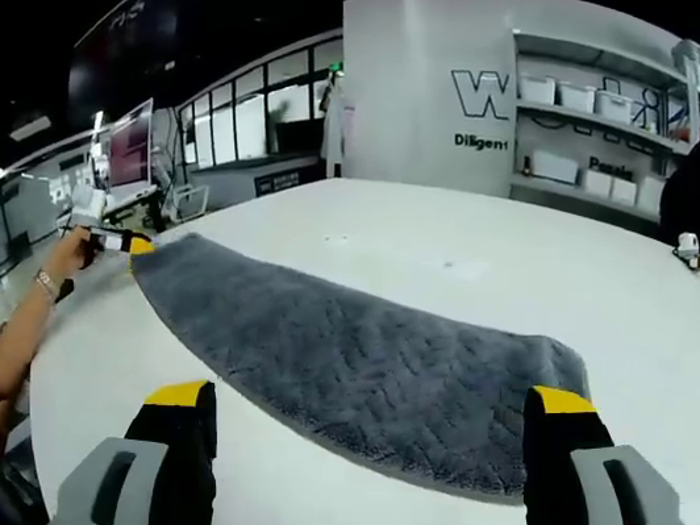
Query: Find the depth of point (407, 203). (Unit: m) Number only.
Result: 0.74
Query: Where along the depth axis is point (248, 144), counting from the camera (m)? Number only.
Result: 4.49
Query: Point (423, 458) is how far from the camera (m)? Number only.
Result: 0.15
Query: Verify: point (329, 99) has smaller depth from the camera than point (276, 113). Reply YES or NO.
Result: YES
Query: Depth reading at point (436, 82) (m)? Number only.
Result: 2.10
